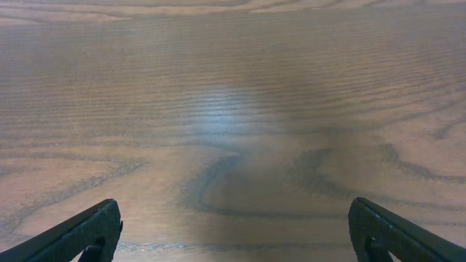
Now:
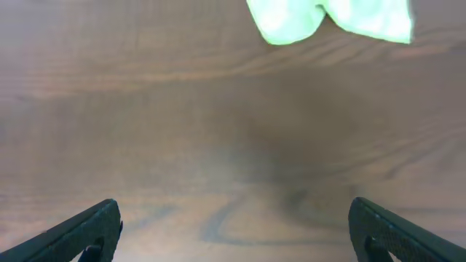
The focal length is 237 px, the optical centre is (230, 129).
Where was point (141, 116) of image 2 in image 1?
[115, 51]
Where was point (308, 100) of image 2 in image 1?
[327, 44]
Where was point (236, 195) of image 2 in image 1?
[232, 150]
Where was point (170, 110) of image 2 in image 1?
[153, 46]
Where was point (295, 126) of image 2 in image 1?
[312, 72]
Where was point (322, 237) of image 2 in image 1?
hidden
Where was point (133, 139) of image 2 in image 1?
[101, 77]
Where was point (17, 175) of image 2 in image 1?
out of view
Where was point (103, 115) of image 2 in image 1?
[66, 48]
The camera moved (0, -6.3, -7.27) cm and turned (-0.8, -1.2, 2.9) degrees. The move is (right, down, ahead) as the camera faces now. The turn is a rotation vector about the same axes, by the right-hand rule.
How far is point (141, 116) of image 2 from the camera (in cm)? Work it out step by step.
Same point in image 1: (115, 51)
Lens distortion: small
Without the rotation = (115, 51) rotated by (0.8, 1.2, -2.9) degrees = (117, 54)
Parallax in y = 54 - 116 = -62 px
Pixels from centre = 54 - 129 = -75 px
Depth = (focal length * move down - pixels from centre * move ahead) / parallax = (237 * (-6.3) - (-75) * (-7.27)) / (-62) = (-1493.1 - 545.25) / (-62) = -2038.35 / (-62) = 32.9 cm
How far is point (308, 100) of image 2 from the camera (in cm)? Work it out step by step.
Same point in image 1: (327, 44)
Lens distortion: small
Without the rotation = (327, 44) rotated by (0.8, 1.2, -2.9) degrees = (329, 34)
Parallax in y = 34 - 100 = -66 px
Pixels from centre = 34 - 129 = -95 px
Depth = (focal length * move down - pixels from centre * move ahead) / parallax = (237 * (-6.3) - (-95) * (-7.27)) / (-66) = (-1493.1 - 690.65) / (-66) = -2183.75 / (-66) = 33.1 cm
